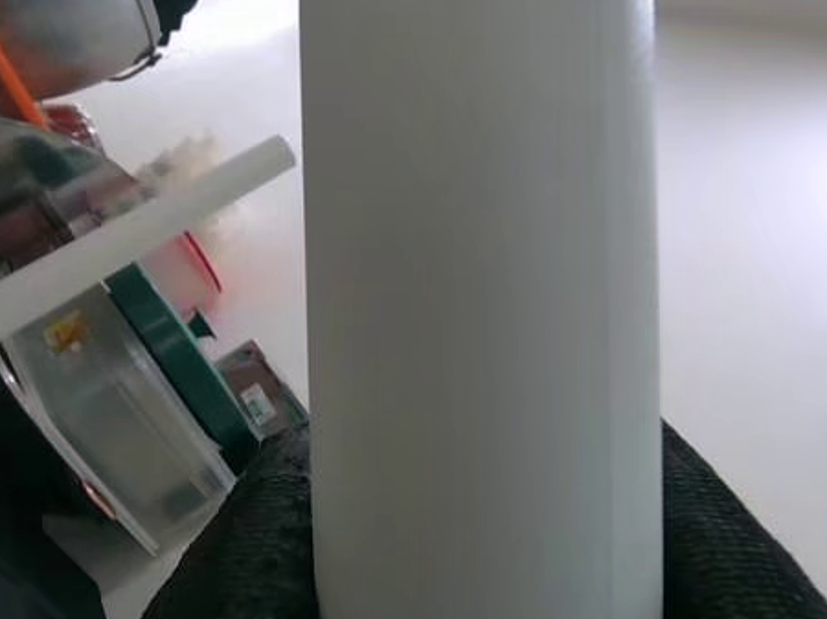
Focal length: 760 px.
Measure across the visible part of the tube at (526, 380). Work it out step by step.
Physical span ≈ 2.9 cm
Edge pixels: (310, 386), (658, 377)
Apparent span = √((658 - 310)² + (386 - 377)²) = 348 px
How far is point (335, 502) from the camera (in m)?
0.06
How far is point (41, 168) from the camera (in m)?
1.11
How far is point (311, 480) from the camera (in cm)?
6.5
